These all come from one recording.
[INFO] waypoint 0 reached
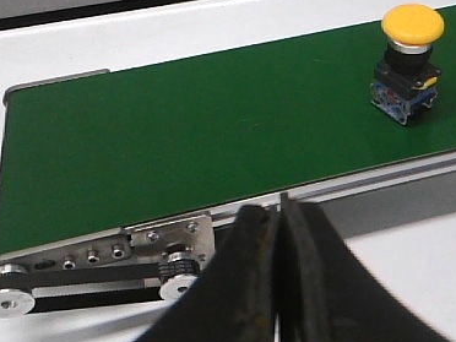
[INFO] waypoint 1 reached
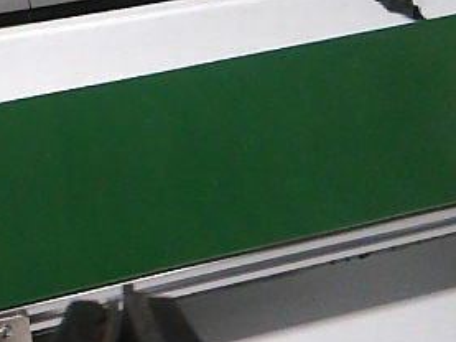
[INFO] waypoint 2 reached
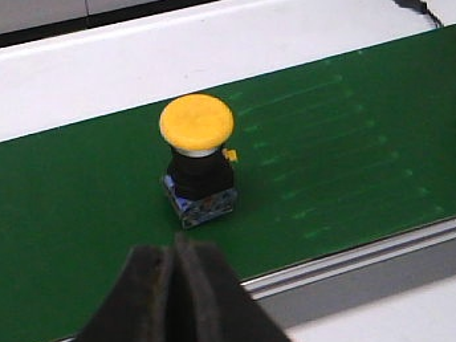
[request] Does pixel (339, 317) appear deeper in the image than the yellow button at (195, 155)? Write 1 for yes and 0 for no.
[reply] 1
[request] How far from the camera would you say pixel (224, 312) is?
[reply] 3.7 in.
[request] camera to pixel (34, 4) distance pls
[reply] 22.0 in.
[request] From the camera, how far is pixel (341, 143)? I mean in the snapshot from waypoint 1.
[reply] 17.8 in.
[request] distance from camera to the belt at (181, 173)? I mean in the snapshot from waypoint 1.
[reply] 16.9 in.
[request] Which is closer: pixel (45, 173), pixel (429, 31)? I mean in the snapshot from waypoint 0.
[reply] Pixel (429, 31).
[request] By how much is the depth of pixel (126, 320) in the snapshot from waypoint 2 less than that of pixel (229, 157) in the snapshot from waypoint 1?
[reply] 13.8 in.
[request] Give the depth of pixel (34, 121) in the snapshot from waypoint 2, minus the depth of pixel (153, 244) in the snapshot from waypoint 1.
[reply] 4.9 in.
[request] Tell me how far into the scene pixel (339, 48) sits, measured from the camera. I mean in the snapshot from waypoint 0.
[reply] 18.2 in.
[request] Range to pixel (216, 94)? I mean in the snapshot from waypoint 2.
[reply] 17.4 in.
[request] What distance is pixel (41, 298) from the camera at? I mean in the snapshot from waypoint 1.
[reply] 14.4 in.
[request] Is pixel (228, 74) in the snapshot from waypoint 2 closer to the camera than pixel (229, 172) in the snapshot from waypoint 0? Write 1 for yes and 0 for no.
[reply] 0
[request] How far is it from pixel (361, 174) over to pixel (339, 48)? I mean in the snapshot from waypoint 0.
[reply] 5.0 in.
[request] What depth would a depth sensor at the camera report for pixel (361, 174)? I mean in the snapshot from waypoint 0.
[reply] 15.1 in.
